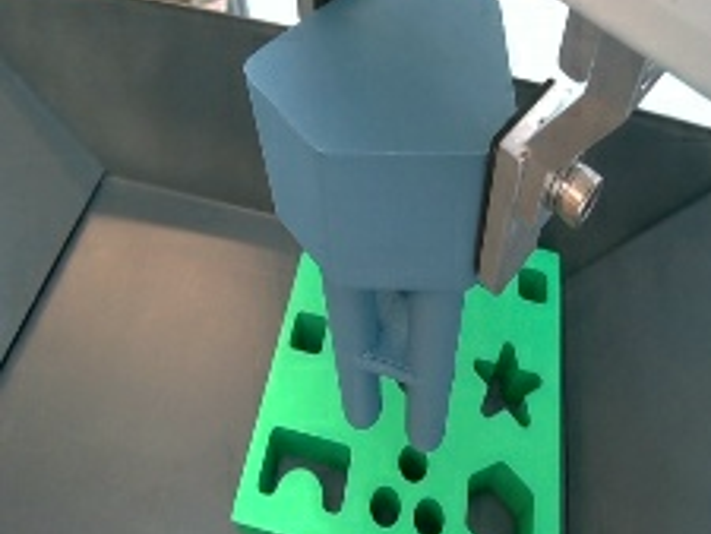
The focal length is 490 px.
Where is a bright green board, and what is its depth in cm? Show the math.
Location: (390, 510)
Endpoints: (254, 436), (557, 436)
Size in pixels = 557 - 254 = 303 px
Real size ≈ 23.2 cm
Distance from the camera = focal length × real size / size in pixels = 490 × 23.2 / 303 = 37.5 cm
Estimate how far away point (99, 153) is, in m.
0.517
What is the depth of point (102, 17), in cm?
44.3
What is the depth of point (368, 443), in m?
0.371
